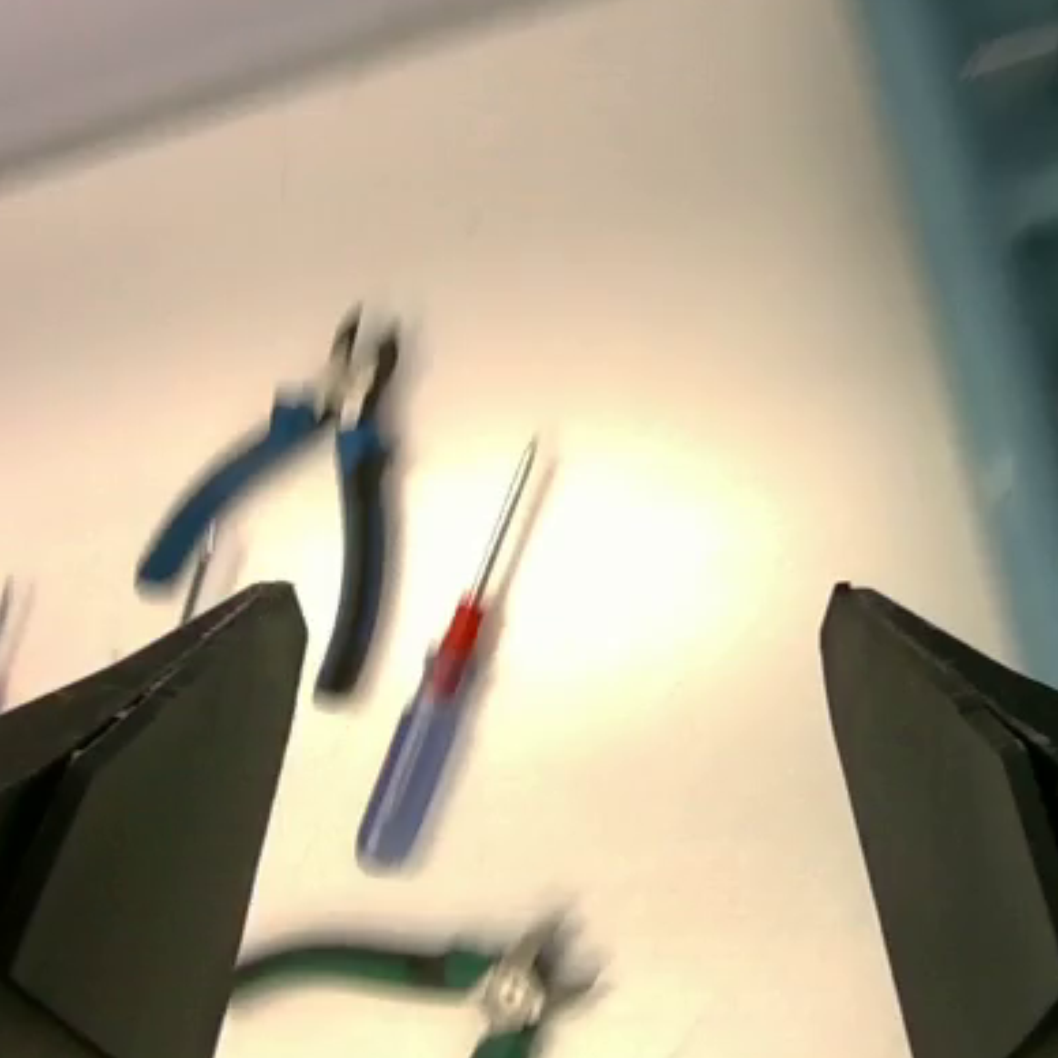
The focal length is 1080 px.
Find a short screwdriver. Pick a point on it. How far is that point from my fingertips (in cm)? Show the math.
Where the fingertips would meet: pixel (555, 609), depth ≈ 14.9 cm
Short screwdriver: pixel (429, 729), depth ≈ 38.7 cm
Ahead = object depth - fingertip depth = 38.7 - 14.9 = 23.8 cm
Right of the fingertips ≈ -4.5 cm
Down from the fingertips ≈ 7.7 cm
Straight-line distance = √(ahead² + right² + down²) = √(23.8² + (-4.5)² + 7.7²) = 25.4 cm
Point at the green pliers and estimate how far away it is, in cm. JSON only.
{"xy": [519, 983], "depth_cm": 36.5}
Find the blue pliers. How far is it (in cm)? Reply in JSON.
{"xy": [342, 396], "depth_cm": 43.4}
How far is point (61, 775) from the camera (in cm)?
8.3
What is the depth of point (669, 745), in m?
0.370
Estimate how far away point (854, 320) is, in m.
0.379
